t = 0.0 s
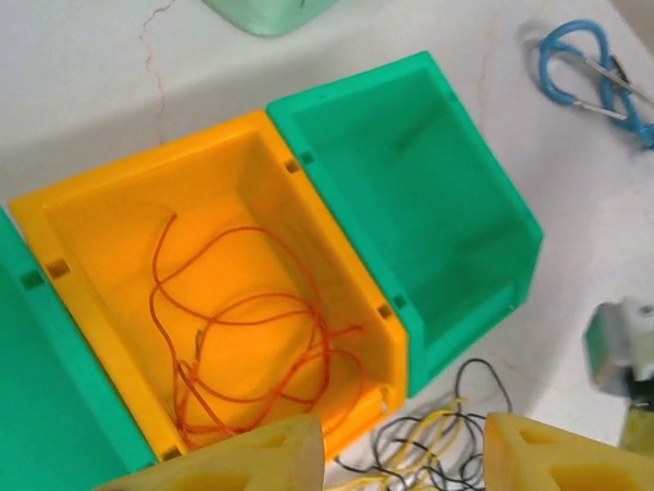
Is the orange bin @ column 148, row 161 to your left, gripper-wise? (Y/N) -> Y
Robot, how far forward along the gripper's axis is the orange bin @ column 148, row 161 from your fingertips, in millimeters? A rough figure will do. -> 146 millimetres
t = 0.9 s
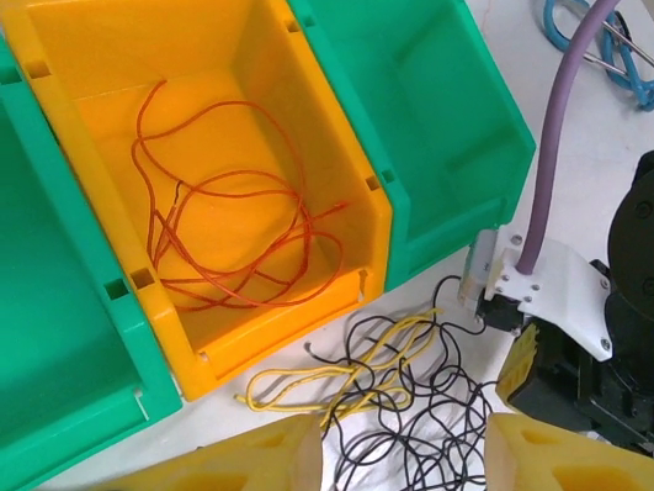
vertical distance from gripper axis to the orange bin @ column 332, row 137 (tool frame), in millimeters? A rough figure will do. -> 21 millimetres up
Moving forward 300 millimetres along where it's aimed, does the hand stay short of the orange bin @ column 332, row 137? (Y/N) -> N
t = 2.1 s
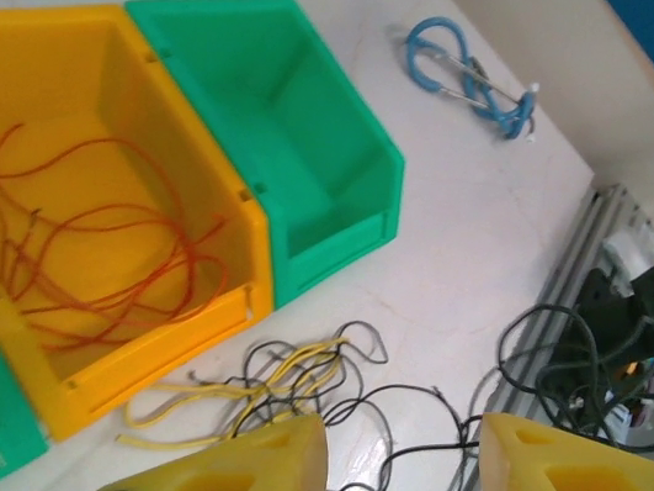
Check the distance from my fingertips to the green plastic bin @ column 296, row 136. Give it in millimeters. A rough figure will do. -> 319 millimetres
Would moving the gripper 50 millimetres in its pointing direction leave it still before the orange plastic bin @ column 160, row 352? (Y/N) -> Y
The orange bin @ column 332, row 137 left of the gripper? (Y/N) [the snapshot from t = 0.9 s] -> Y
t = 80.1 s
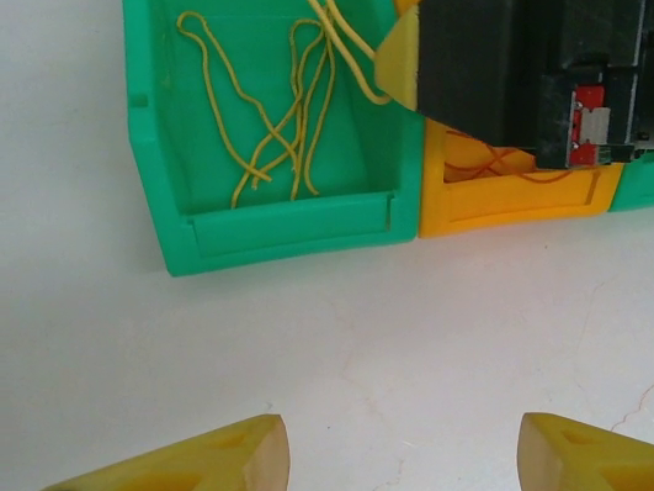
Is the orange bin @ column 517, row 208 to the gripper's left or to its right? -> right
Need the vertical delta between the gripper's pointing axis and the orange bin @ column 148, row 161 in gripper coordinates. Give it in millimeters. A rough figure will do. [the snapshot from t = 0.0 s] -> 17 millimetres up
